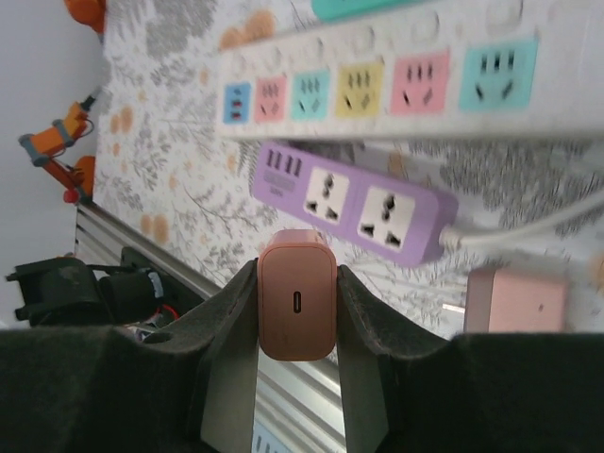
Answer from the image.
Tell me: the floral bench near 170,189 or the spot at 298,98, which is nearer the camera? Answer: The spot at 298,98.
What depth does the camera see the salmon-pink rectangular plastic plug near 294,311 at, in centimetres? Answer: 12.8 cm.
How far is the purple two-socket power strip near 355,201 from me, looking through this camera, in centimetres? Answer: 24.8 cm.
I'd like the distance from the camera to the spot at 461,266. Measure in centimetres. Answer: 23.3 cm.
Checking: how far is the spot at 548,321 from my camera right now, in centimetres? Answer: 18.1 cm.
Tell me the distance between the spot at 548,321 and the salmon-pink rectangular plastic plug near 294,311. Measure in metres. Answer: 0.136 m.
